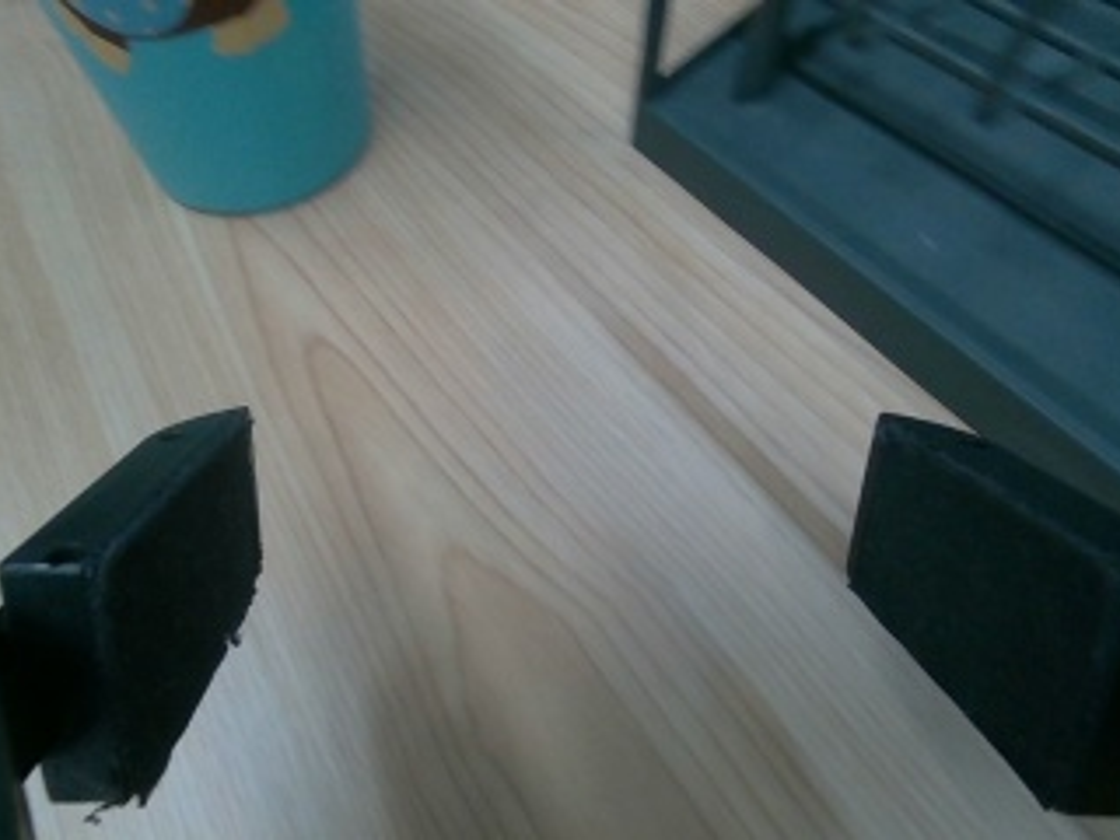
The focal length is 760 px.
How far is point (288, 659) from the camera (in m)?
0.129
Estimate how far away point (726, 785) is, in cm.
11.4
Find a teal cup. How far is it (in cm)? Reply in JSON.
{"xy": [229, 96], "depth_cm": 16.2}
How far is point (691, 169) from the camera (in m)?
0.180
